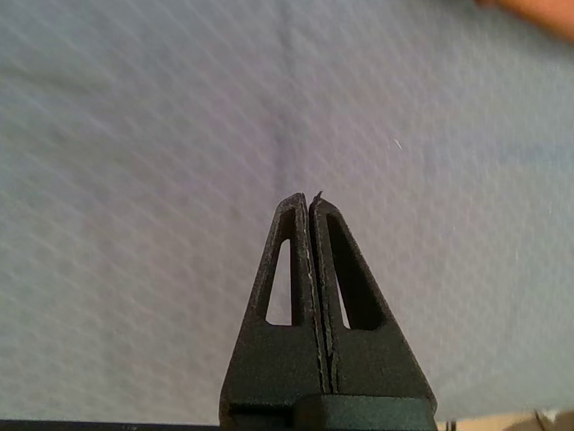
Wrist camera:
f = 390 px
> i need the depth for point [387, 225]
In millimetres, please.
179 millimetres
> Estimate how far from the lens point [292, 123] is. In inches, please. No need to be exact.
6 inches
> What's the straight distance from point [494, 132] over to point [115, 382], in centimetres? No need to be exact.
20 centimetres
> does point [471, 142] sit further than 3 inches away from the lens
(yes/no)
Yes
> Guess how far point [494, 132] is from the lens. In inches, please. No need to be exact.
7 inches
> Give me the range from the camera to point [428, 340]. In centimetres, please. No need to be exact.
21 centimetres
